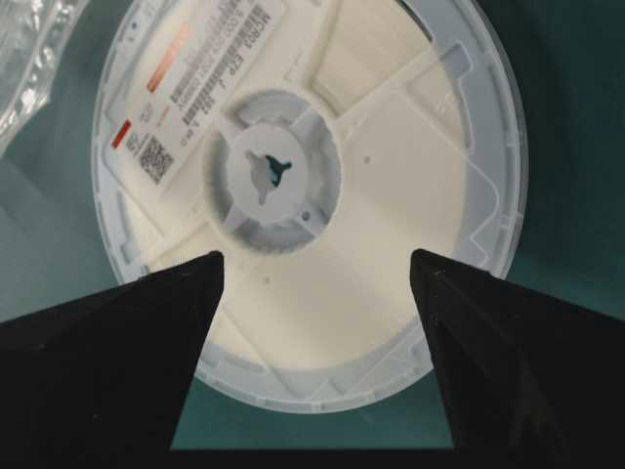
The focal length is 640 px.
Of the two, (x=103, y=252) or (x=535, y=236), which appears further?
(x=103, y=252)

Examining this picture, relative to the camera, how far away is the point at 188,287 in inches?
5.18

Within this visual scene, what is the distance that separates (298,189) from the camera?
0.22 metres

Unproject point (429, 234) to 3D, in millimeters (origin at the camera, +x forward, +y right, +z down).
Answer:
(198, 38, -3)

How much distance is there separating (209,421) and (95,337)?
187 millimetres

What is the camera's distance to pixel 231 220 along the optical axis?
9.38 inches

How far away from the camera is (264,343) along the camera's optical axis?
239mm

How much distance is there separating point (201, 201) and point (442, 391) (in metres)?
0.14

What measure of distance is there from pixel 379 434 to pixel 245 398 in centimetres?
5.4

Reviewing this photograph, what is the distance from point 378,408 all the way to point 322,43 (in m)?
0.13

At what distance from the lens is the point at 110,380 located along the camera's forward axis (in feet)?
0.33

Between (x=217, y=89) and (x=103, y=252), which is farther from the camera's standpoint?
(x=103, y=252)

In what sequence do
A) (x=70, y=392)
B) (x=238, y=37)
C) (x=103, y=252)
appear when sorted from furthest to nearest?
(x=103, y=252)
(x=238, y=37)
(x=70, y=392)

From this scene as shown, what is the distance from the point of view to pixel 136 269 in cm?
26.4

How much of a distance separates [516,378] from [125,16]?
224mm

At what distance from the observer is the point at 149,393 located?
0.12 metres

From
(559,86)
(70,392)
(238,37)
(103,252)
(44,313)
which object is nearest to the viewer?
(70,392)

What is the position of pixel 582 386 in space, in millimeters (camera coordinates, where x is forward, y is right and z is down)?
(77, 33, 17)

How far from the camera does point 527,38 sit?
180 millimetres

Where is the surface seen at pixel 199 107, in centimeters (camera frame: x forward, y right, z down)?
(23.9, -4.1, -5.1)

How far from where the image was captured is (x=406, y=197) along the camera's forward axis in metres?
0.20

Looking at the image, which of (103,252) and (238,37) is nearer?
(238,37)
